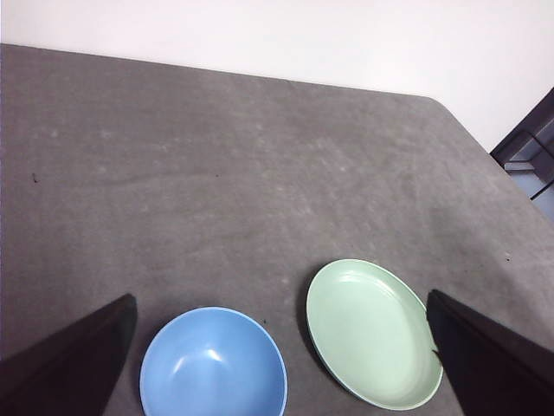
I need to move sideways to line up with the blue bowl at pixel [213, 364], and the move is 0.074 m left.
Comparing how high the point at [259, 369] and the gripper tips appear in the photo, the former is lower.
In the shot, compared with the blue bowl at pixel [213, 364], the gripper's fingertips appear higher.
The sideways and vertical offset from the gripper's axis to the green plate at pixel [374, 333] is 0.119 m right and 0.266 m down.
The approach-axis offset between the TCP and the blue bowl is 0.225 m.
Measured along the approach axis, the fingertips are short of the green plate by 0.326 m.
